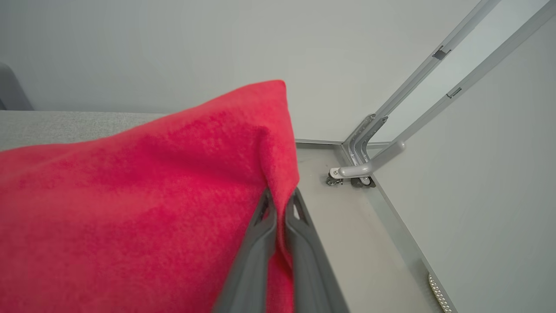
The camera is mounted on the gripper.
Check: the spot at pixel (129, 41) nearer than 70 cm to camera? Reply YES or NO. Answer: YES
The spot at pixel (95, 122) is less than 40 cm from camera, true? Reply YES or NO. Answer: YES
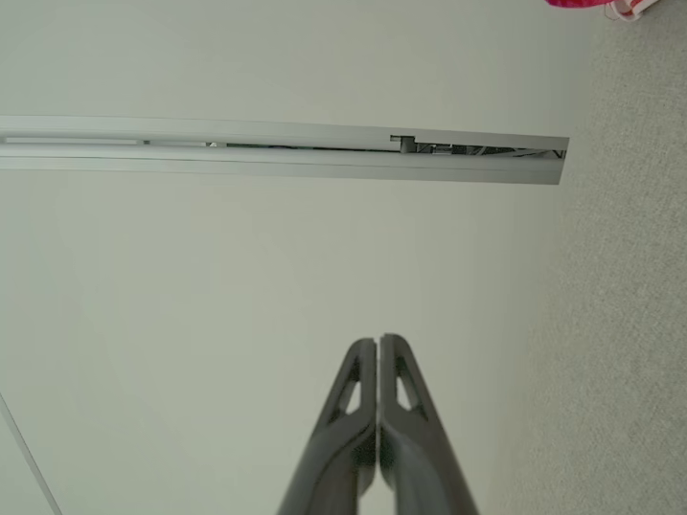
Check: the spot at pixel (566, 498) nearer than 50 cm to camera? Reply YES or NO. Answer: YES
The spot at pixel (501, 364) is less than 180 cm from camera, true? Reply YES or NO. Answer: YES
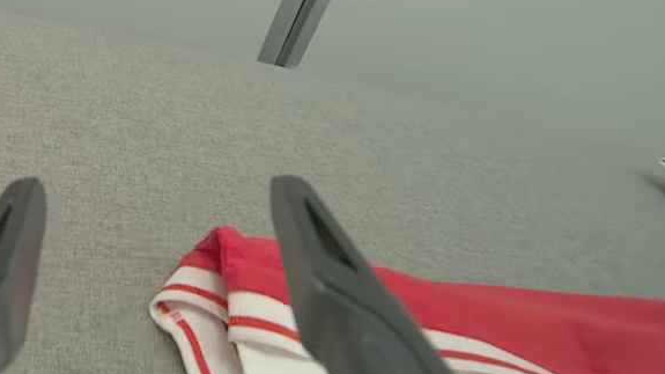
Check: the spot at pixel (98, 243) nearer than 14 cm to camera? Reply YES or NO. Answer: NO
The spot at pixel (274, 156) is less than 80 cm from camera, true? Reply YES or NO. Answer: YES
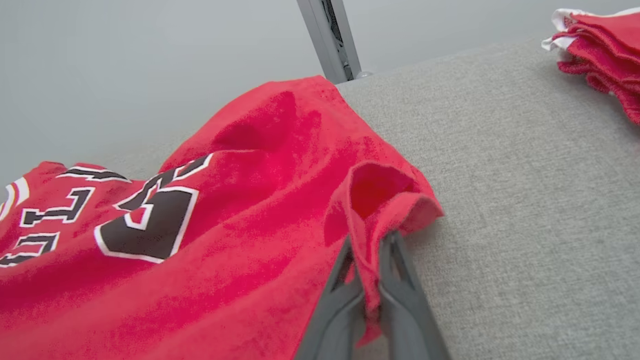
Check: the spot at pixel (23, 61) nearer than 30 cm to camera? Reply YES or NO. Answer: NO
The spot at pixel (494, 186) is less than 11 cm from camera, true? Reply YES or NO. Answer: NO
